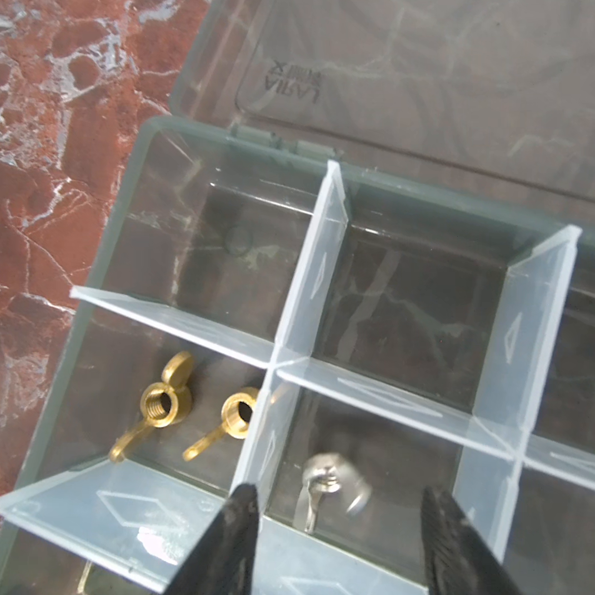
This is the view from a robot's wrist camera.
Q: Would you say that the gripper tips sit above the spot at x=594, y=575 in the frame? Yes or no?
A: Yes.
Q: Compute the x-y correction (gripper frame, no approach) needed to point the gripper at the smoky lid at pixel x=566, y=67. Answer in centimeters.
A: You'd move 10.7 centimeters to the right and 9.4 centimeters up.
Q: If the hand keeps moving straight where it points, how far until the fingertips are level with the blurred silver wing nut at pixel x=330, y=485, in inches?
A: Around 1.7 inches to go.
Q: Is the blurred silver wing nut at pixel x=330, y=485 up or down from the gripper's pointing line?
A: Go down.
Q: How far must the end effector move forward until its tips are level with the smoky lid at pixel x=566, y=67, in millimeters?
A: 131 millimeters in the pointing direction.
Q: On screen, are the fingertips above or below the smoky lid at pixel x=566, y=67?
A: In the image, the fingertips are below the smoky lid at pixel x=566, y=67.
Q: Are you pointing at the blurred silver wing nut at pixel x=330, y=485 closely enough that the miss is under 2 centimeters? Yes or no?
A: No.
